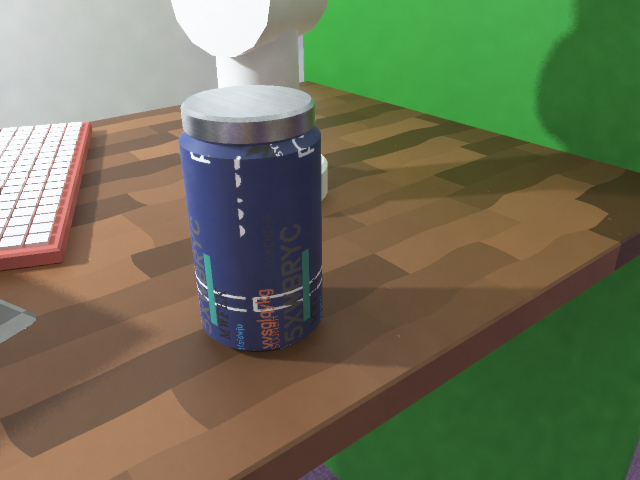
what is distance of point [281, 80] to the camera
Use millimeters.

493 mm.

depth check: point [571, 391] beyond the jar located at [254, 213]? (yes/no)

Yes.

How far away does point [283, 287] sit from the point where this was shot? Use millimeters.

332 mm.

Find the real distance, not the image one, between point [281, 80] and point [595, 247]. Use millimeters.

294 mm.

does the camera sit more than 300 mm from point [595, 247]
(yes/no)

Yes.

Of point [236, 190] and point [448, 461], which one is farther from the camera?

Point [448, 461].

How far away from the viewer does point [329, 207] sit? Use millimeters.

543 mm.

